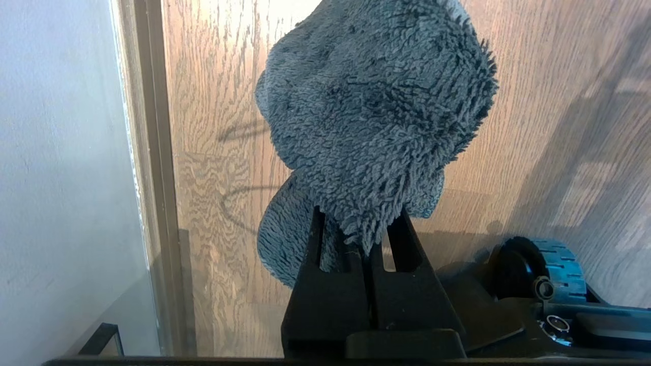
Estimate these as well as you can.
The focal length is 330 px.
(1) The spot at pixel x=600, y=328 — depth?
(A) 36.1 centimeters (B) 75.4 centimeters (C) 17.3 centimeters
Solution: A
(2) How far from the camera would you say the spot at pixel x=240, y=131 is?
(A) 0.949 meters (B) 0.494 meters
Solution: B
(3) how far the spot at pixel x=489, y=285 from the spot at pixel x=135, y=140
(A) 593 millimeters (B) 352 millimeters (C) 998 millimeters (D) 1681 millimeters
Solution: A
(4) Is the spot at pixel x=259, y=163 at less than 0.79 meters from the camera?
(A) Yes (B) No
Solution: A
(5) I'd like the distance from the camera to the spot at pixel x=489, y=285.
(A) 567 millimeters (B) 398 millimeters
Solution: A
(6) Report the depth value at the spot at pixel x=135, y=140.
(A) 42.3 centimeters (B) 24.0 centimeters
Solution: A
